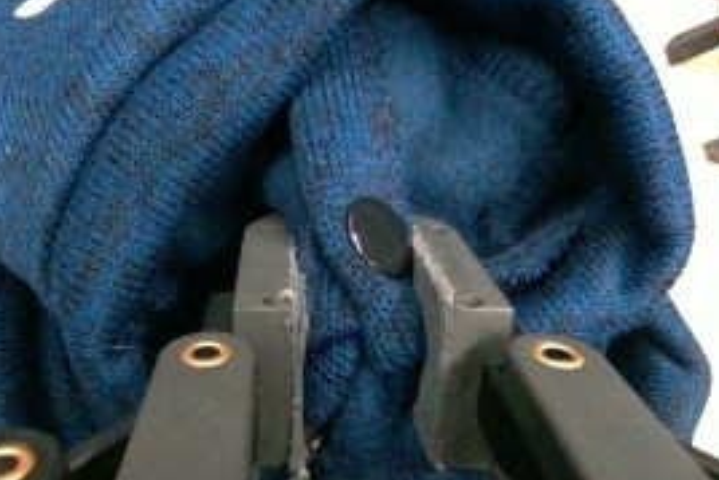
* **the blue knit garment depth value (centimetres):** 9.2
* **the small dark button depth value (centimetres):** 9.0
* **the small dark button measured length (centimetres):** 1.3
